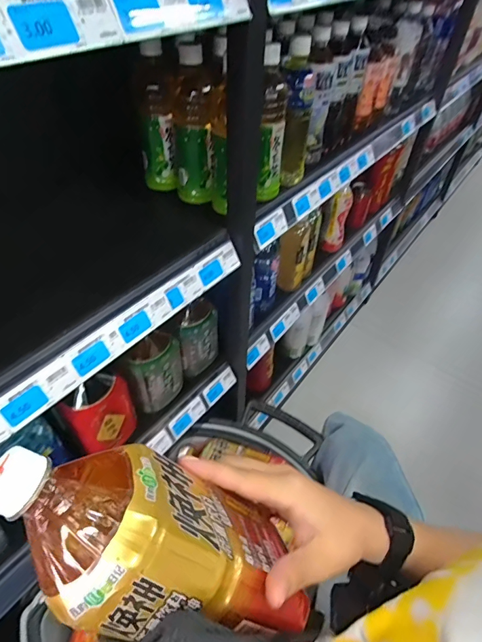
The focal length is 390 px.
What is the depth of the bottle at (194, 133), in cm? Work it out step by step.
Opposite edges: (193, 42), (193, 204)
Actual size ~ 24.2 cm
Size in the image = 204 - 42 = 162 px
Depth = focal length * actual size / size in the image = 390 * 24.2 / 162 = 58.3 cm
